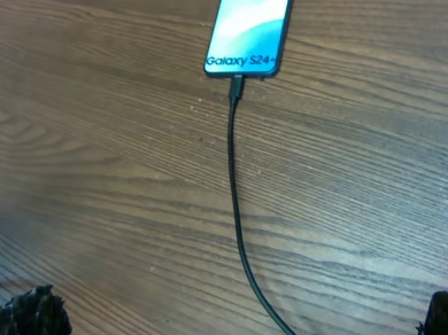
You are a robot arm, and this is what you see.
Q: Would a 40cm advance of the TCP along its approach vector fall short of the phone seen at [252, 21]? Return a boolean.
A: False
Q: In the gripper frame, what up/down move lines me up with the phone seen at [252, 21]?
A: 5.6cm up
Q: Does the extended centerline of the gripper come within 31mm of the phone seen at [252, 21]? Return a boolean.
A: False
